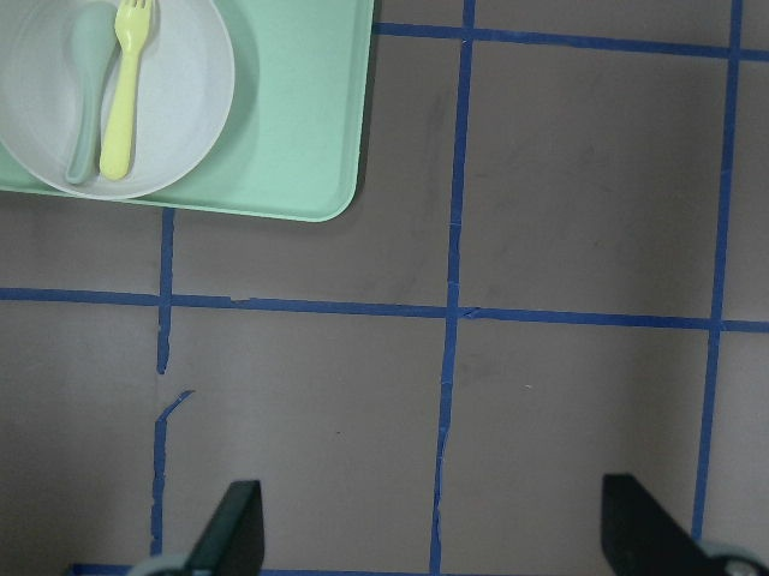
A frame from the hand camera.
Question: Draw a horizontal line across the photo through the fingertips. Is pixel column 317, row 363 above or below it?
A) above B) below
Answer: A

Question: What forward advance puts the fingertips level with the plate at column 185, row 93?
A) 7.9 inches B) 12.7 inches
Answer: B

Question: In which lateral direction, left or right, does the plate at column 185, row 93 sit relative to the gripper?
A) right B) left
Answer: B

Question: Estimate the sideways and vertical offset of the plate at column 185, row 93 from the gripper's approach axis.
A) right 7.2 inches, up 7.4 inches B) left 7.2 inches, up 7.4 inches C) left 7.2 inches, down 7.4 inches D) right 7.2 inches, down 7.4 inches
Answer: B

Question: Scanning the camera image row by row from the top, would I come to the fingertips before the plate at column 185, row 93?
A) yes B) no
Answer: B

